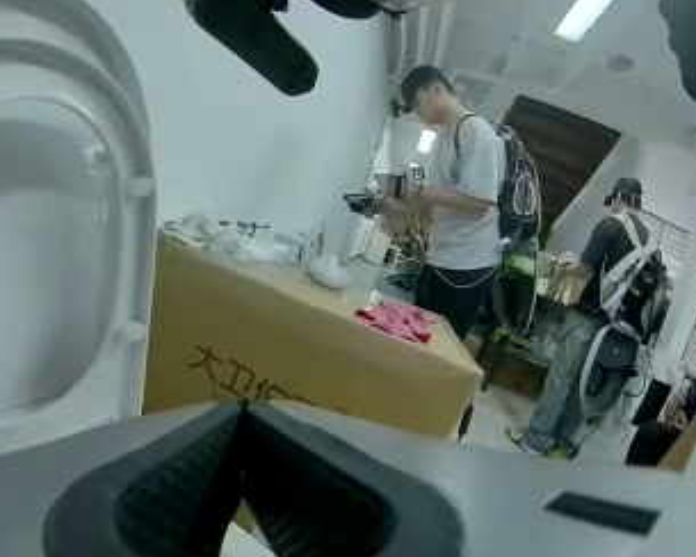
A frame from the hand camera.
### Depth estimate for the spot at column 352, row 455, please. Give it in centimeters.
The spot at column 352, row 455 sits about 8.3 centimeters away.

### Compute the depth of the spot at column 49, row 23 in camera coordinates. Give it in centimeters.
That's 23.3 centimeters.

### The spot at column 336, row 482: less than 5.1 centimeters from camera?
nope

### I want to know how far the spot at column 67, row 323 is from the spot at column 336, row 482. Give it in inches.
They're about 16.3 inches apart.

